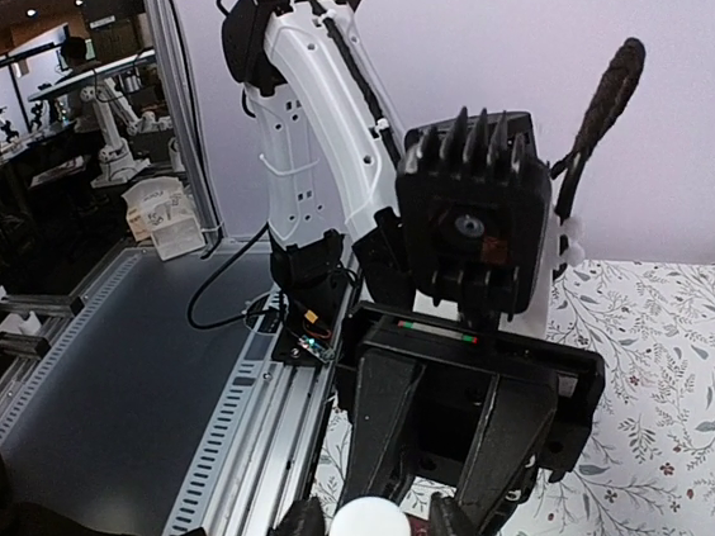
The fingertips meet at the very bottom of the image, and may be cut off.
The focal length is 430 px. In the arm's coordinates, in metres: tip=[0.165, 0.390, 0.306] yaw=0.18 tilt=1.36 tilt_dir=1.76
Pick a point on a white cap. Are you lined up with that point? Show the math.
White cap: at (369, 532)
Spot straight below the gripper: (372, 515)
Error right in the picture ≈ 0.000 m
Error up in the picture ≈ -0.011 m
Picture right, in the arm's axes = (cos(yaw), sin(yaw)) = (cos(0.18), sin(0.18)) = (0.984, 0.179)
Picture up, in the arm's axes = (-sin(yaw), cos(yaw)) = (-0.179, 0.984)
Move = error right × picture right + error up × picture up = 0.000 × (0.984, 0.179) + (-0.011) × (-0.179, 0.984) = (0.002, -0.011) m
New position = tip + move = (0.165, 0.390) + (0.002, -0.011) = (0.167, 0.379) m
Length of the move = √(0.002² + (-0.011)²) = 0.011 m
Lined up (within 0.02 m)? 0.011 < 0.02, so yes
